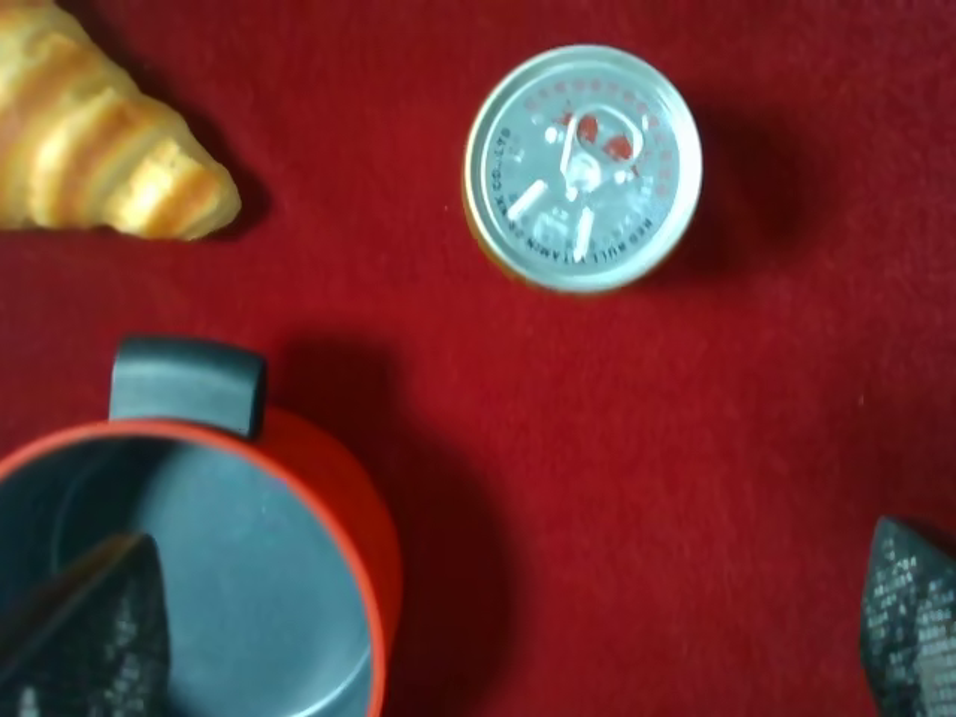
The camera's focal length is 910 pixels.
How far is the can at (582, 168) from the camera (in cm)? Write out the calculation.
Real size: about 6.1 cm
Edge pixels: (582, 45), (582, 292)
Size in the image = 292 - 45 = 247 px
Distance = focal length * real size / size in the image = 910 * 6.1 / 247 = 22.5 cm
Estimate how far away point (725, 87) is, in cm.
31.5
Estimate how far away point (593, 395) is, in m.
0.33
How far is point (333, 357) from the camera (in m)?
0.34
